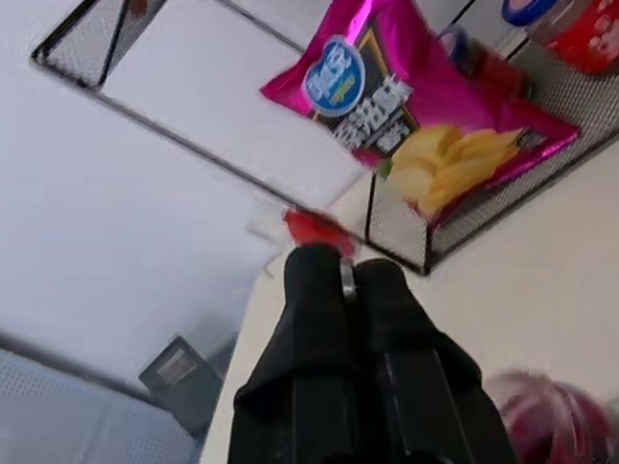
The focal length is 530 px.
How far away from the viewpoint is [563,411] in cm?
18.2

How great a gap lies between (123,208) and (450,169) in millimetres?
669

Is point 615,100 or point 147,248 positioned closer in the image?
point 615,100

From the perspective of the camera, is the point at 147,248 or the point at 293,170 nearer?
the point at 293,170

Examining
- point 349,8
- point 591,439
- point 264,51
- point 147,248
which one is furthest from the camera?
point 147,248

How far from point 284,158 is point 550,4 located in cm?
45.5

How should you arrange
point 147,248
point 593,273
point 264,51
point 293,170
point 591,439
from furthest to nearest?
point 147,248 > point 293,170 > point 264,51 > point 593,273 > point 591,439

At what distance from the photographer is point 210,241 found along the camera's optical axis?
93.1cm

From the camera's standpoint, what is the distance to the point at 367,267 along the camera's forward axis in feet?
0.324

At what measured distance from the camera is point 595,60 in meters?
0.349

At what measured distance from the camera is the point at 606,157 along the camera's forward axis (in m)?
0.335

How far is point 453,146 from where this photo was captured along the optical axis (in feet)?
1.209

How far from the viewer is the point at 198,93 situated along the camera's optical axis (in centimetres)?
68.5

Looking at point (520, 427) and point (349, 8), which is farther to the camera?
point (349, 8)

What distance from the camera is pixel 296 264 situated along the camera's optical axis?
0.314 ft

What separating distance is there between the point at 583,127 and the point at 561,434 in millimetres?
251

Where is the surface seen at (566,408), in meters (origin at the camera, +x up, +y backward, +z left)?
(-0.062, -0.183, -0.090)

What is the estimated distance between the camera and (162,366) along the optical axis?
4.034ft

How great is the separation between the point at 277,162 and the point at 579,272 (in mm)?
504

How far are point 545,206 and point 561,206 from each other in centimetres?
1.4

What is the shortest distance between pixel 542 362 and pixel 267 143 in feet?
1.673

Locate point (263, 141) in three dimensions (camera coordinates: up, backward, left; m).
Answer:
(0.126, -0.727, 0.065)

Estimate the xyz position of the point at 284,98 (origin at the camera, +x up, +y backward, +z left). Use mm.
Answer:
(106, -417, 20)
